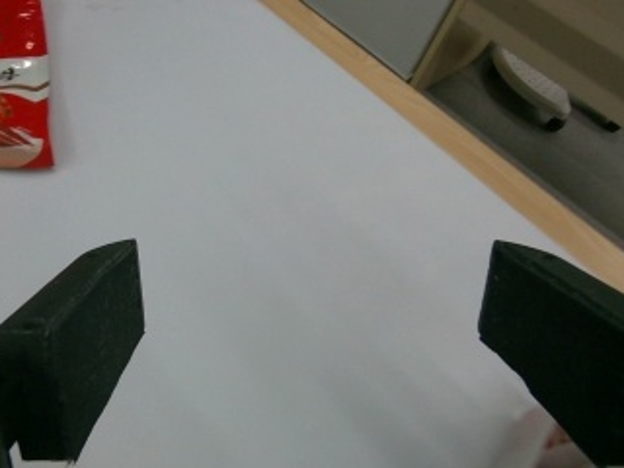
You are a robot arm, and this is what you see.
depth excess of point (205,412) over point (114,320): 15 cm.
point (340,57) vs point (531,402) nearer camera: Point (531,402).
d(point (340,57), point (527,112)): 154 cm.
